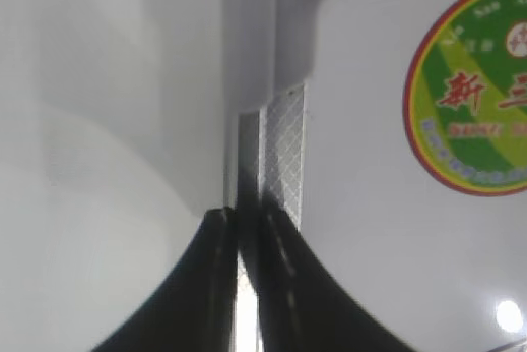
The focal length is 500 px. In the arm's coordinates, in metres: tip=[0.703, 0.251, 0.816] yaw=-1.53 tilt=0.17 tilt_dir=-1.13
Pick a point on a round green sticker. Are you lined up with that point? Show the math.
Round green sticker: pixel (484, 86)
Going straight down, the gripper lands at: (243, 243)
Gap right in the picture ~ 0.059 m
Gap up in the picture ~ 0.041 m
Picture right, in the arm's axes = (cos(yaw), sin(yaw)) = (cos(-1.53), sin(-1.53)) = (0.041, -0.999)
Picture up, in the arm's axes = (-sin(yaw), cos(yaw)) = (0.999, 0.041)
Move = gap right * picture right + gap up * picture up = 0.059 * (0.041, -0.999) + 0.041 * (0.999, 0.041) = (0.043, -0.057) m
Goal = tip + move = (0.703, 0.251) + (0.043, -0.057) = (0.746, 0.194) m
Distance to move = sqrt(0.043**2 + (-0.057)**2) = 0.071 m
Lined up (within 0.02 m)? 0.071 >= 0.02, so no
